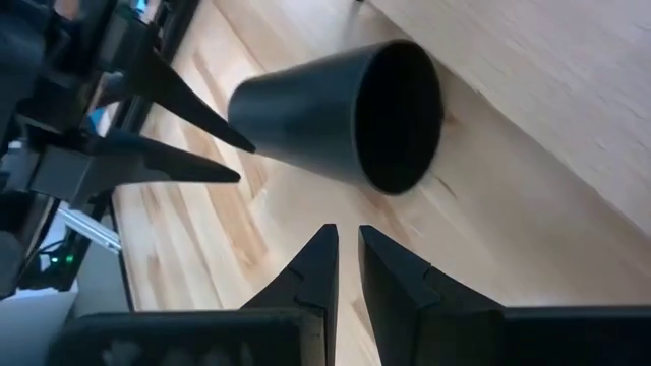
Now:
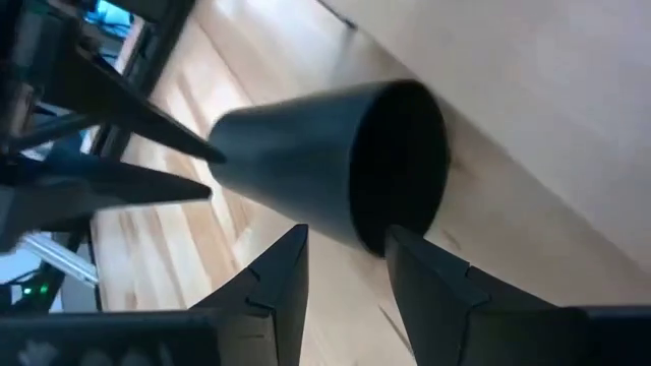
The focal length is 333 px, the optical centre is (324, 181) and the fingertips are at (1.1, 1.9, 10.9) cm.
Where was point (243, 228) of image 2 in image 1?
[259, 188]
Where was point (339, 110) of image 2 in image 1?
[342, 72]
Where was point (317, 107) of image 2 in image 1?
[323, 70]
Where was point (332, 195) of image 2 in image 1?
[341, 148]
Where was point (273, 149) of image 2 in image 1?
[286, 112]
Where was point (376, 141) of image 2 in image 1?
[378, 97]
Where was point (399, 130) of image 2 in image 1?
[398, 87]
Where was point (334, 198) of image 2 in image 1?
[343, 150]
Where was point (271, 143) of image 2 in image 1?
[283, 107]
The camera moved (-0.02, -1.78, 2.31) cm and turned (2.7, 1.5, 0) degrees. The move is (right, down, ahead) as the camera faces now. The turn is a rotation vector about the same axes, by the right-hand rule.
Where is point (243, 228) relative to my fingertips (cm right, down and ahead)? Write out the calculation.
Same point in image 1: (259, 188)
Lens distortion: small
Corrected for the turn = (259, 188) rotated by (-2.7, -1.5, 0) degrees = (250, 204)
Shift in y = 204 - 228 = -24 px
Pixels from centre = 204 - 181 = 23 px
Depth = (focal length * move down - pixels from centre * move ahead) / shift = (333 * (-1.78) - 23 * 2.31) / (-24) = (-592.74 - 53.13) / (-24) = -645.87 / (-24) = 26.9 cm
Right of the camera = (x - centre x) * depth / focal length = (243 - 324) * 26.9 / 333 = -6.5 cm
Down from the camera = (y - centre y) * depth / focal length = (228 - 181) * 26.9 / 333 = 3.8 cm
Offset = (right, down, depth) - fingertips = (-6.5, 3.8, 26.9) - (1.1, 1.9, 10.9) = (-7.6, 1.9, 16.0) cm
Would closing now pinch that exact spot? no
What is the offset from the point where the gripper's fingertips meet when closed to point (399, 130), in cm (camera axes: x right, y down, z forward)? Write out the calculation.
Same point in image 1: (398, 87)
Lens distortion: small
Corrected for the turn = (398, 87) rotated by (-2.7, -1.5, 0) degrees = (388, 104)
Shift in y = 104 - 130 = -26 px
Pixels from centre = 104 - 181 = -77 px
Depth = (focal length * move down - pixels from centre * move ahead) / shift = (333 * (-1.78) - (-77) * 2.31) / (-26) = (-592.74 - (-177.87)) / (-26) = -414.87 / (-26) = 16.0 cm
Right of the camera = (x - centre x) * depth / focal length = (399 - 324) * 16.0 / 333 = 3.6 cm
Down from the camera = (y - centre y) * depth / focal length = (130 - 181) * 16.0 / 333 = -2.5 cm
Offset = (right, down, depth) - fingertips = (3.6, -2.5, 16.0) - (1.1, 1.9, 10.9) = (2.5, -4.4, 5.1) cm
Would closing now pinch that exact spot? no
